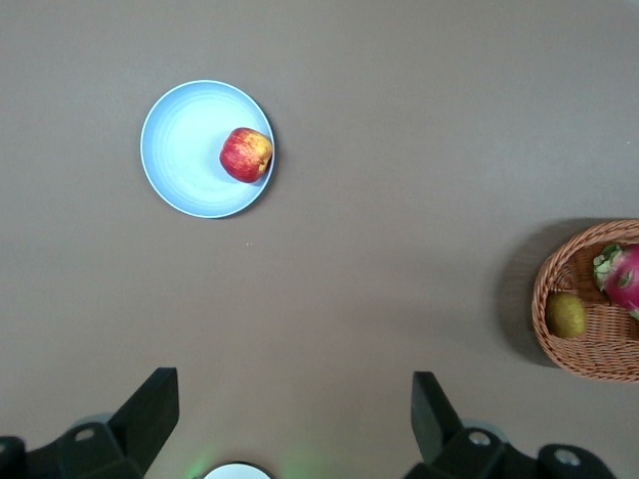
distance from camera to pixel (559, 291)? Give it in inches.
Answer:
24.1
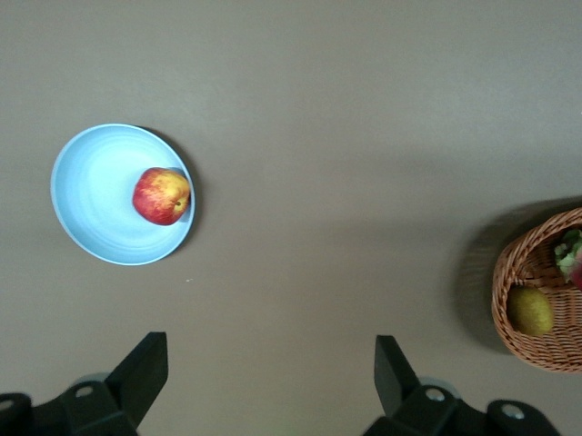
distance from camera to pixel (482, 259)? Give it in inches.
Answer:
20.6
